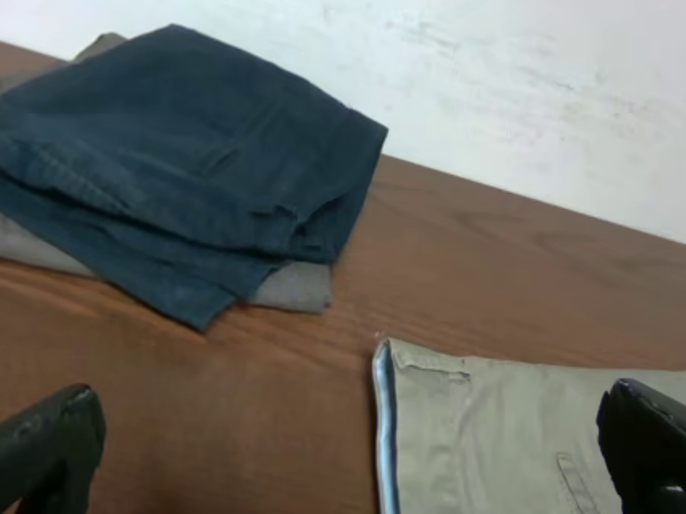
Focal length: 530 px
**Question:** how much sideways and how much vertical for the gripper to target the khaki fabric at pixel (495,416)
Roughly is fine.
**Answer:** 9 centimeters right and 18 centimeters down, roughly.

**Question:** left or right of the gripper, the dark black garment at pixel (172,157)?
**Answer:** Left, judging by the image.

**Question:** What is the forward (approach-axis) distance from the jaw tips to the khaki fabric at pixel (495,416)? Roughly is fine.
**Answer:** Around 17 centimeters to go.

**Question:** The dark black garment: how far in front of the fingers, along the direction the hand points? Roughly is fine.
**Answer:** Something like 31 centimeters.

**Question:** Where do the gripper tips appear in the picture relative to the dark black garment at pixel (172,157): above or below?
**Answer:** In the picture, the gripper tips are below the dark black garment at pixel (172,157).

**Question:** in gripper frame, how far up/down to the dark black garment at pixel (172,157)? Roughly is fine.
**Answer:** It's 6 centimeters down in the gripper's frame.

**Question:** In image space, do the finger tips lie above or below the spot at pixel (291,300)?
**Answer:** In the photo, the finger tips are below the spot at pixel (291,300).

